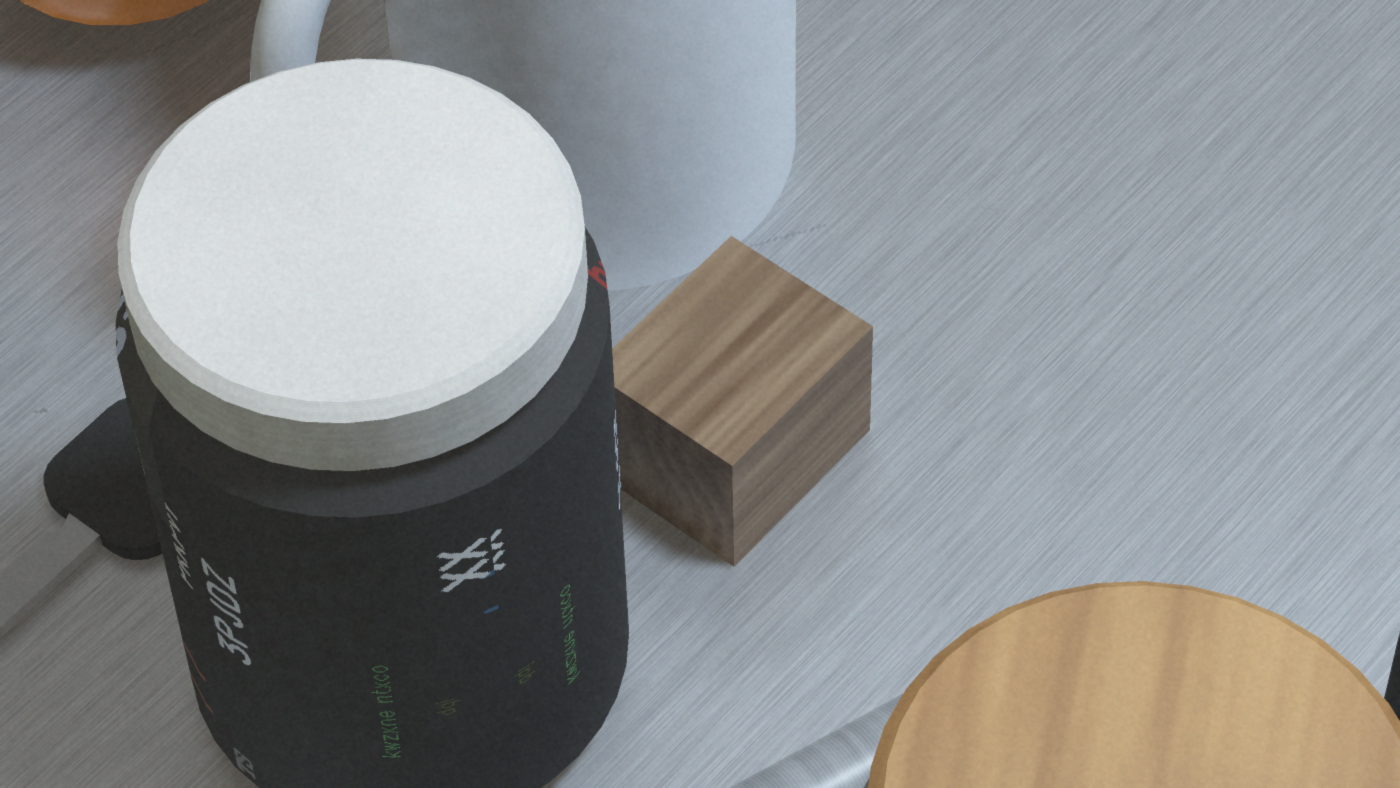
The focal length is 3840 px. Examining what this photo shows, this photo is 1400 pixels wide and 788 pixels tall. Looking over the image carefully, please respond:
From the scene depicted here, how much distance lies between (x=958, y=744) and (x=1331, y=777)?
44 millimetres

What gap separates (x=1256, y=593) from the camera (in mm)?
622

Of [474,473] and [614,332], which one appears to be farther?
[614,332]

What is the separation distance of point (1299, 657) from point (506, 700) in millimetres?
148

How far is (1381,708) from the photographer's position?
45.9cm

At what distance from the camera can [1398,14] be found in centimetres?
69.6

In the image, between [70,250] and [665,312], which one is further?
[70,250]

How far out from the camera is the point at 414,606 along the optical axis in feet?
1.78

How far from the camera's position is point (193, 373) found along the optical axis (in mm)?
515

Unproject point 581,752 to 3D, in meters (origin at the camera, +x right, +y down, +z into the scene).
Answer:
(-0.018, 0.056, 0.600)

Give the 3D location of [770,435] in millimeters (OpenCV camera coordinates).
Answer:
(11, 7, 610)

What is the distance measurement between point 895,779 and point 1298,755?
4.8 cm

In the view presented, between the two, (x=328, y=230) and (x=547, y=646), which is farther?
(x=547, y=646)

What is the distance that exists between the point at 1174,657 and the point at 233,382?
13.3 cm

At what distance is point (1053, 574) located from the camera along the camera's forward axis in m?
0.62

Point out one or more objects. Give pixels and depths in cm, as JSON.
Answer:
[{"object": "jar", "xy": [378, 429], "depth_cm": 51.3}]

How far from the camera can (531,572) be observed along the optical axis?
55.0 centimetres

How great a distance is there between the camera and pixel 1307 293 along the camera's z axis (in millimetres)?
659
